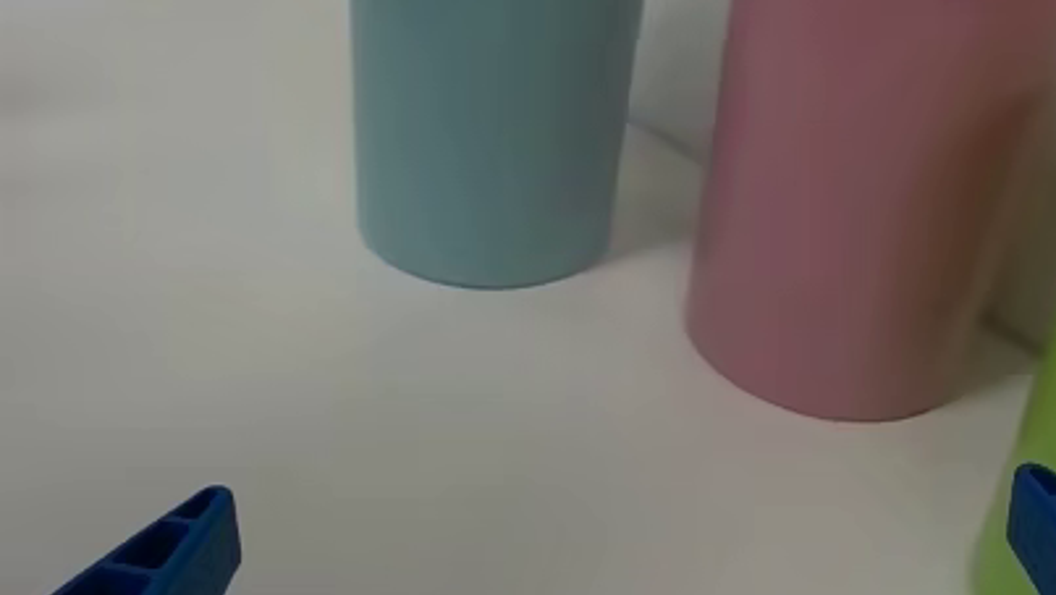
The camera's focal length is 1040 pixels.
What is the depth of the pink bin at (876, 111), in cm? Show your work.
True size ≈ 13.2 cm
Edge pixels: (717, 129), (1017, 176)
Size in pixels = sqrt((1017 - 717)^2 + (176 - 129)^2) = 304 px
Distance = focal length * true size / size in pixels = 1040 * 13.2 / 304 = 45.2 cm
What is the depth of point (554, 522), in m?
0.413
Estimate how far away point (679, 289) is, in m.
0.571
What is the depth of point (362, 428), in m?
0.448
